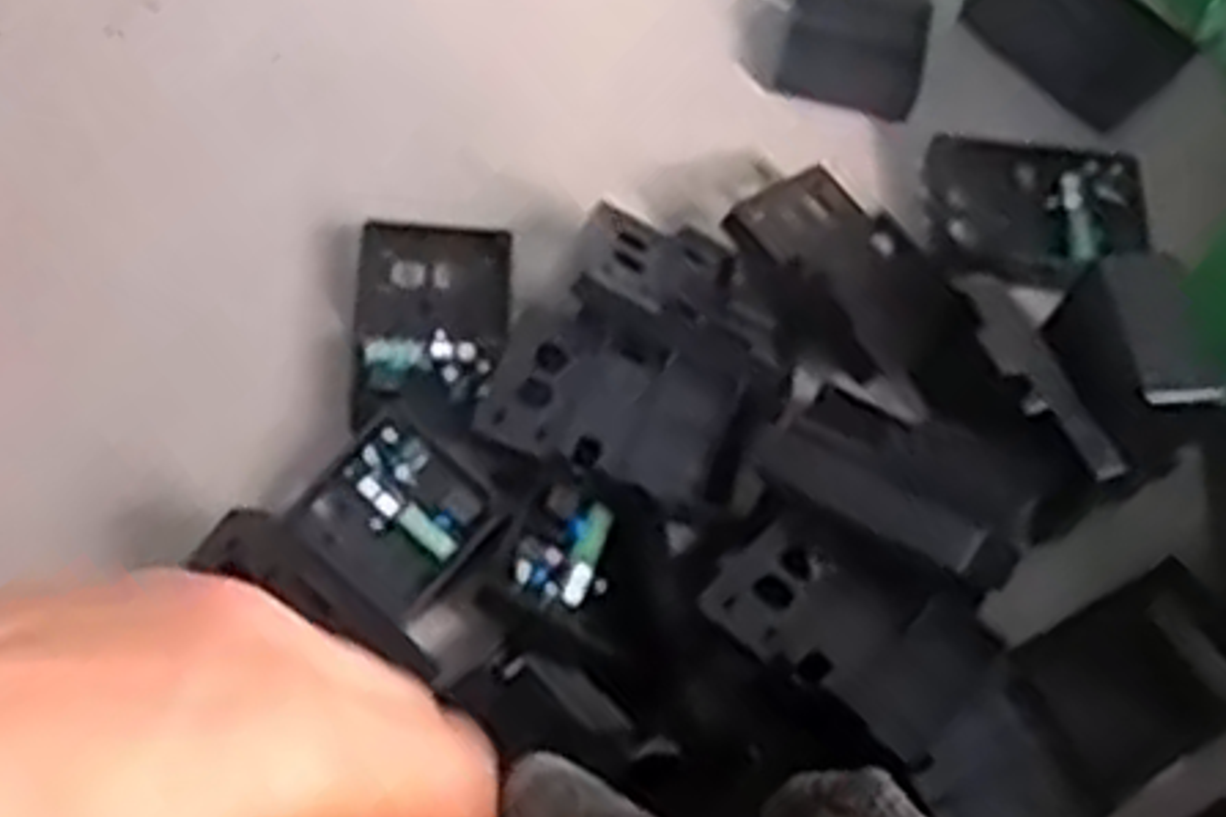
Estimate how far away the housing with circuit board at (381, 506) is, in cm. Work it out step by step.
Edges: (331, 568), (455, 445)
Real span ≈ 8.9 cm
Apparent span = √((455 - 331)² + (568 - 445)²) = 175 px
Focal length ≈ 1670 px
Depth = focal length × real span / apparent span = 1670 × 8.9 / 175 = 84.9 cm
